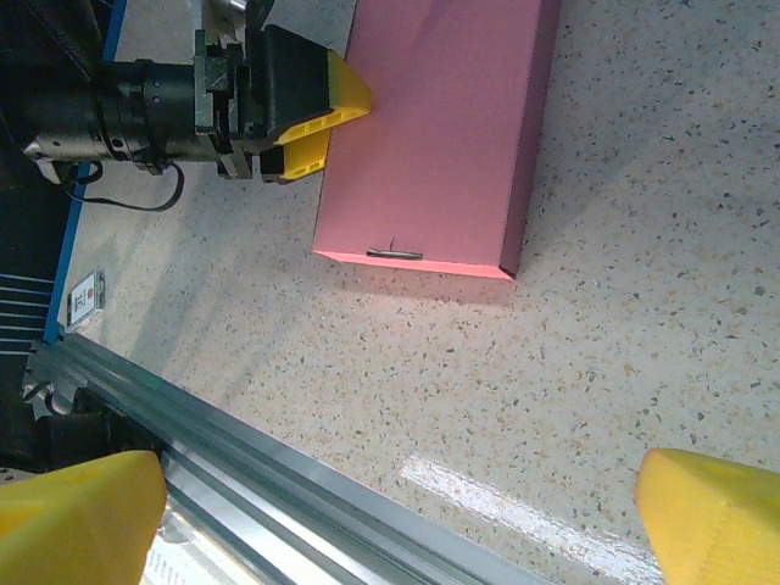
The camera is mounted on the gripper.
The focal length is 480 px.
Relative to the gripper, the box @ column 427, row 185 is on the right.
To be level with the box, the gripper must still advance 20.0 cm.
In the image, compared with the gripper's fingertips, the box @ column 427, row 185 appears higher.
